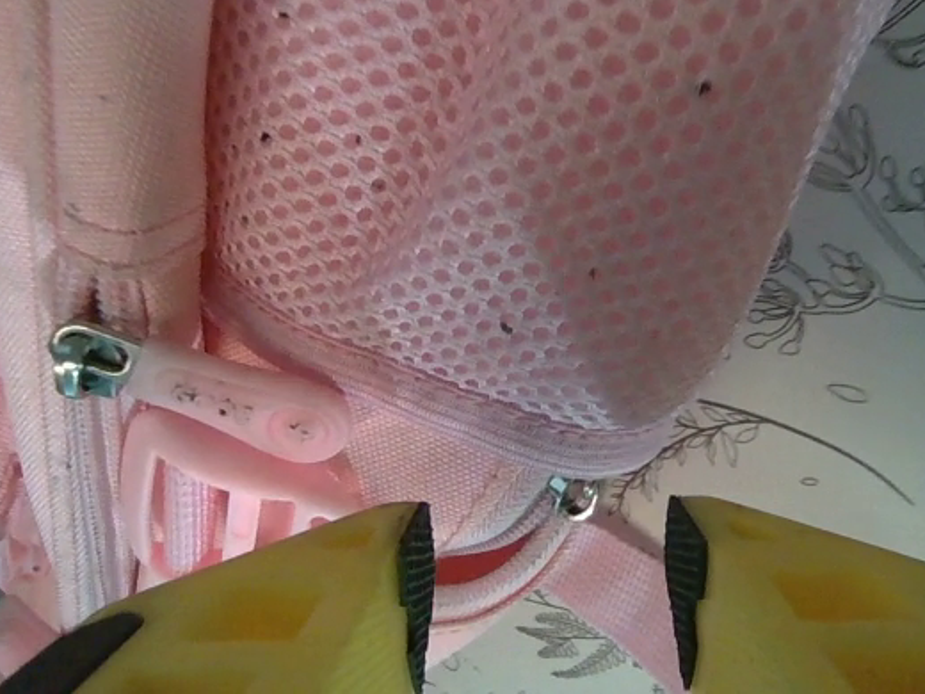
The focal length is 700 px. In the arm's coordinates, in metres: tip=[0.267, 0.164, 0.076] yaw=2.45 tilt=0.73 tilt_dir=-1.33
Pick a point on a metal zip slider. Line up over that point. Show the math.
Metal zip slider: pixel (88, 360)
Going straight down, the gripper lands at: (723, 428)
Error right in the image ≈ -0.051 m
Error up in the image ≈ 0.024 m
Image right, in the arm's axes = (cos(yaw), sin(yaw)) = (cos(2.45), sin(2.45)) = (-0.770, 0.638)
Image up, in the arm's axes = (-sin(yaw), cos(yaw)) = (-0.638, -0.770)
Move = error right × image right + error up × image up = -0.051 × (-0.770, 0.638) + 0.024 × (-0.638, -0.770) = (0.024, -0.051) m
New position = tip + move = (0.267, 0.164) + (0.024, -0.051) = (0.291, 0.113) m
Distance to move = √(0.024² + (-0.051)²) = 0.056 m
Lined up to begin with (within 0.02 m)? 0.056 ≥ 0.02, so no
